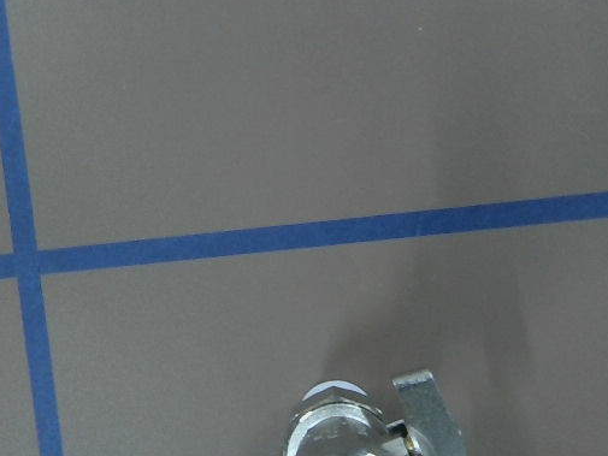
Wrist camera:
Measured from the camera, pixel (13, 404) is 9.4 inches away.
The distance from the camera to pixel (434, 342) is 8.9 inches.
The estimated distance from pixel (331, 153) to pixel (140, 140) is 3.1 inches.
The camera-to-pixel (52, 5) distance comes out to 8.7 inches.
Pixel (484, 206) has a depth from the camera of 8.7 inches.
